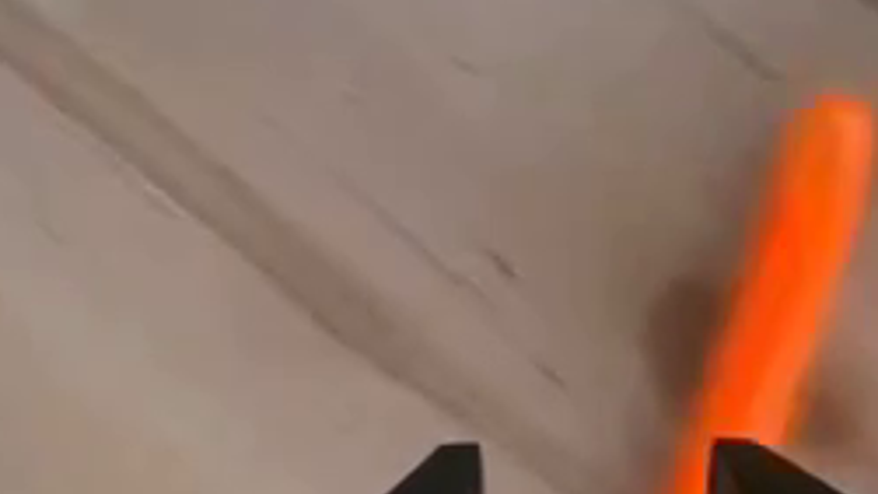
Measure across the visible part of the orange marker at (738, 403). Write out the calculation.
Actual size ≈ 1.3 cm
Edges: (699, 391), (795, 422)
Apparent size = √((795 - 699)² + (422 - 391)²) = 101 px
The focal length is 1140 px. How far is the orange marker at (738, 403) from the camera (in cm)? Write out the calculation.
Depth = focal length · actual size / apparent size = 1140 · 1.3 / 101 = 14.7 cm
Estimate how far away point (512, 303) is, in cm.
15.8
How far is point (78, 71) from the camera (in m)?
0.169
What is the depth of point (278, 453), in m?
0.177
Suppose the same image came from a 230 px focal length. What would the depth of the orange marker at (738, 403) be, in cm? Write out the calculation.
Depth = focal length · actual size / apparent size = 230 · 1.3 / 101 = 3.0 cm
